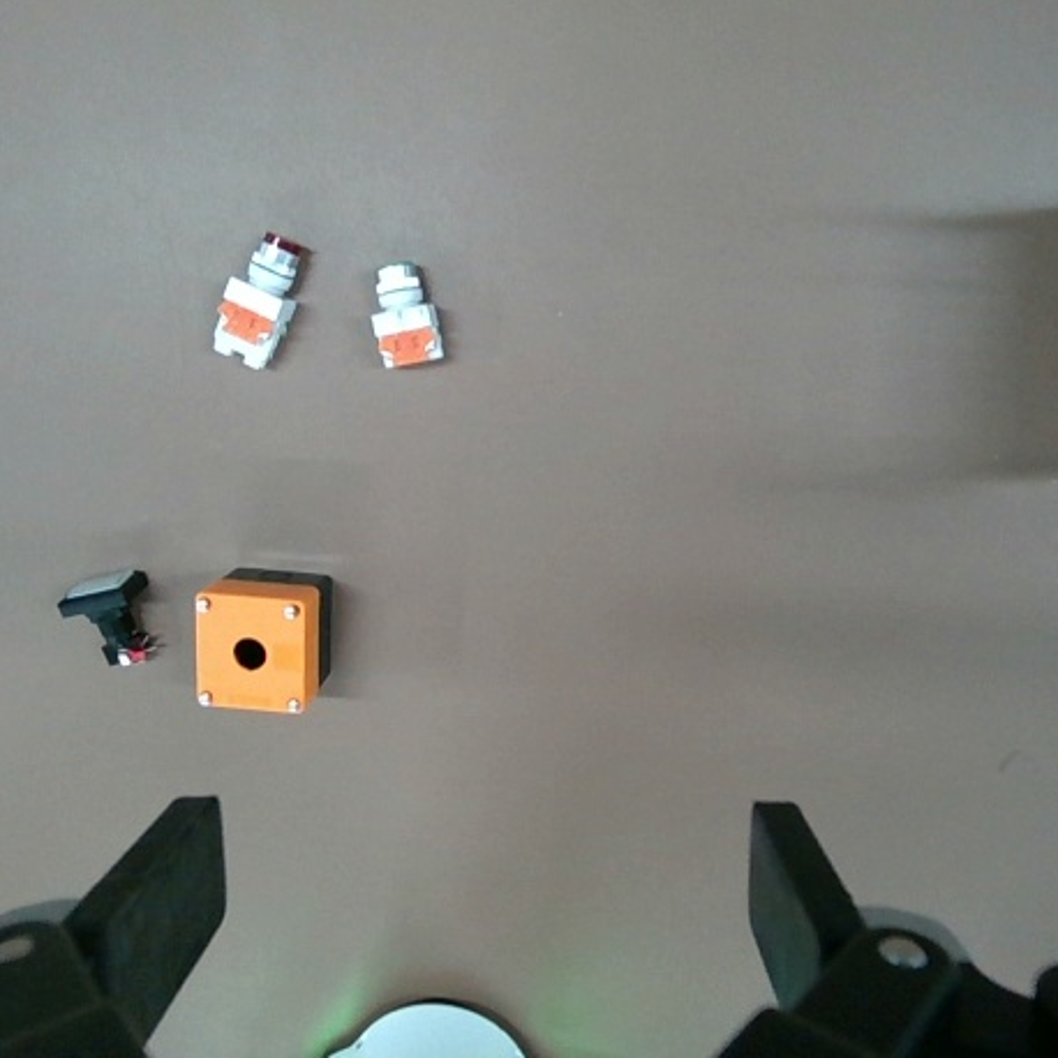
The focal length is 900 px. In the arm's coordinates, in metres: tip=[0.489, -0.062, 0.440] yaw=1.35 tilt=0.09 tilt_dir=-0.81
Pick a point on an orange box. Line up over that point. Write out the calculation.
Orange box: pixel (266, 617)
Spot straight below the gripper: (563, 495)
Offset right in the picture ≈ -0.188 m
Offset up in the picture ≈ -0.069 m
Picture right, in the arm's axes = (cos(yaw), sin(yaw)) = (cos(1.35), sin(1.35)) = (0.219, 0.976)
Picture up, in the arm's axes = (-sin(yaw), cos(yaw)) = (-0.976, 0.219)
Move = offset right × picture right + offset up × picture up = -0.188 × (0.219, 0.976) + (-0.069) × (-0.976, 0.219) = (0.026, -0.199) m
Target = tip + move = (0.489, -0.062) + (0.026, -0.199) = (0.515, -0.261) m
Length of the move = √(0.026² + (-0.199)²) = 0.201 m
Lined up already (within 0.02 m)? 0.201 ≥ 0.02, so no
